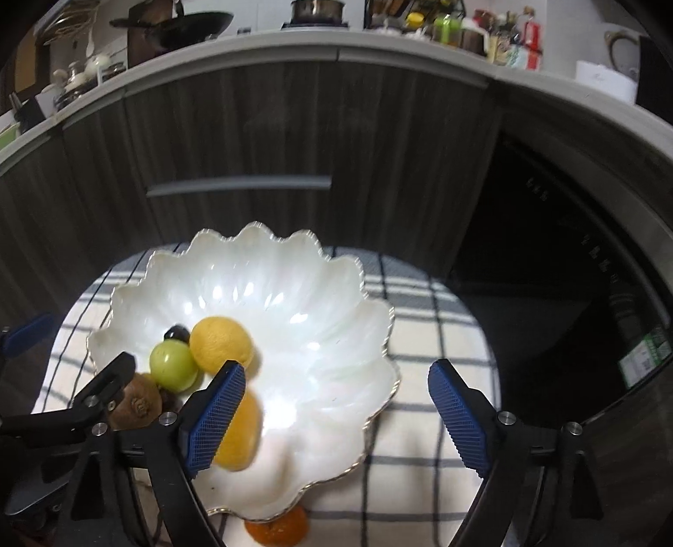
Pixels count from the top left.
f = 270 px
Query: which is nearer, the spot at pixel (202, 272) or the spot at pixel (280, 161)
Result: Comparing how far the spot at pixel (202, 272) and the spot at pixel (280, 161) are from the camera, the nearer is the spot at pixel (202, 272).
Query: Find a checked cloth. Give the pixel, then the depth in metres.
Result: (419, 303), 0.315m
